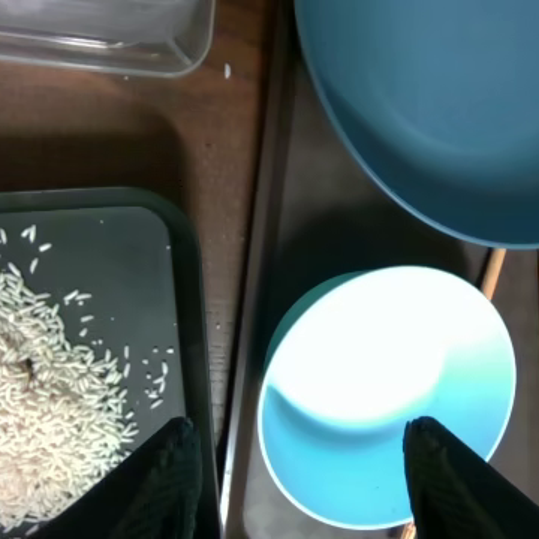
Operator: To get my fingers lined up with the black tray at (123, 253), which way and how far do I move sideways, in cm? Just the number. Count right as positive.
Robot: -7.5
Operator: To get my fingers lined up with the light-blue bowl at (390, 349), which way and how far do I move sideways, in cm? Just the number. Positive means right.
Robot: 4.7
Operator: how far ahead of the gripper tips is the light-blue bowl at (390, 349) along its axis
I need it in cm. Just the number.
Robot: 13.4
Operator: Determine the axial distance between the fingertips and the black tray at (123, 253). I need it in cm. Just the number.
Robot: 12.0
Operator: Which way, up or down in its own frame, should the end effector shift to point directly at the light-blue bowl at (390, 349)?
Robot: down
